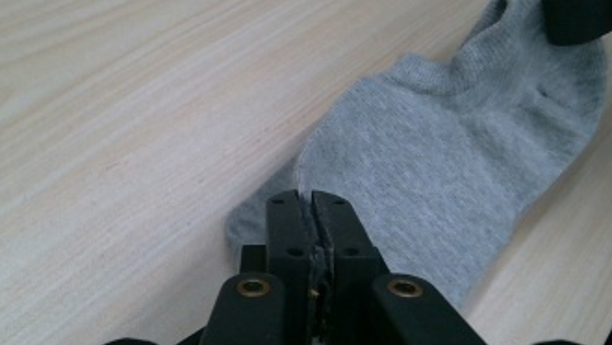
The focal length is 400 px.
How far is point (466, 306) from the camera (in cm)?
15.2
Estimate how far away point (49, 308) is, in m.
0.133
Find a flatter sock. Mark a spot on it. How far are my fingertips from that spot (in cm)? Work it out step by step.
Where the fingertips would meet: pixel (306, 213), depth ~ 11.2 cm
Flatter sock: pixel (444, 143), depth ~ 16.8 cm
Forward = object depth - fingertip depth = 16.8 - 11.2 = 5.6 cm
Right of the fingertips ~ 6.3 cm
Down from the fingertips ~ -2.8 cm
Straight-line distance = sqrt(forward**2 + right**2 + down**2) = sqrt(5.6**2 + 6.3**2 + (-2.8)**2) = 8.9 cm
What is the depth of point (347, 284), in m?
0.078
